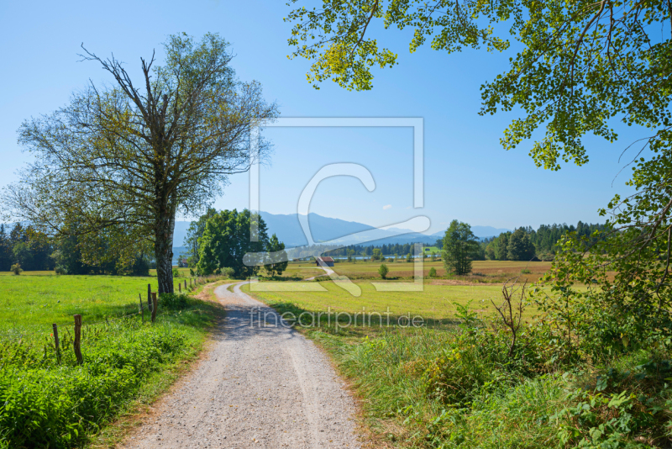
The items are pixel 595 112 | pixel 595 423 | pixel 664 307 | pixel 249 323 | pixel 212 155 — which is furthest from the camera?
pixel 212 155

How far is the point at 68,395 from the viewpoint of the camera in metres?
4.82

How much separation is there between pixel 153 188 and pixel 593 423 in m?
18.7

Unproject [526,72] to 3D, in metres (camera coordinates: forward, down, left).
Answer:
(6.37, -2.86, -3.59)

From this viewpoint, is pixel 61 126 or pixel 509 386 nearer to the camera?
pixel 509 386

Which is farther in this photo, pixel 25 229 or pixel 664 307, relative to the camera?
pixel 25 229

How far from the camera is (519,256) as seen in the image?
7181 cm

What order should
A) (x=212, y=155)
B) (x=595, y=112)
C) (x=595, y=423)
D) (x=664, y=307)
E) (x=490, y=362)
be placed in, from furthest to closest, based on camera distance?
(x=212, y=155)
(x=595, y=112)
(x=490, y=362)
(x=664, y=307)
(x=595, y=423)

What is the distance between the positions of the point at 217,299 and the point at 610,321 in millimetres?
22637

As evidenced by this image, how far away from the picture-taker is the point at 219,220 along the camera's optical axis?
60.3 m

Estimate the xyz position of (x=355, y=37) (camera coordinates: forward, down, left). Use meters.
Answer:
(7.50, -4.16, -0.44)

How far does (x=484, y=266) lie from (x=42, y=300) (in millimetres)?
60408

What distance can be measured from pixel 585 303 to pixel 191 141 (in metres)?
16.9

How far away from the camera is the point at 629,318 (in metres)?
4.55

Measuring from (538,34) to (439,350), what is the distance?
21.6 ft

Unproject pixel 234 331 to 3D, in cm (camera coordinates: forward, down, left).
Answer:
(1243, 395, 373)

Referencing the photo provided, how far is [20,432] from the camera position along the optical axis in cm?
389

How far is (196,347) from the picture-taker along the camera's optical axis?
956 centimetres

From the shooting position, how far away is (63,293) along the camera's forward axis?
862 inches

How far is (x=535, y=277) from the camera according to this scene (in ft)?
121

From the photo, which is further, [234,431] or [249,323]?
[249,323]

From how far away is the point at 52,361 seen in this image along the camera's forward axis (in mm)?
6102

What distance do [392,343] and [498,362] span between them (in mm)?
2548
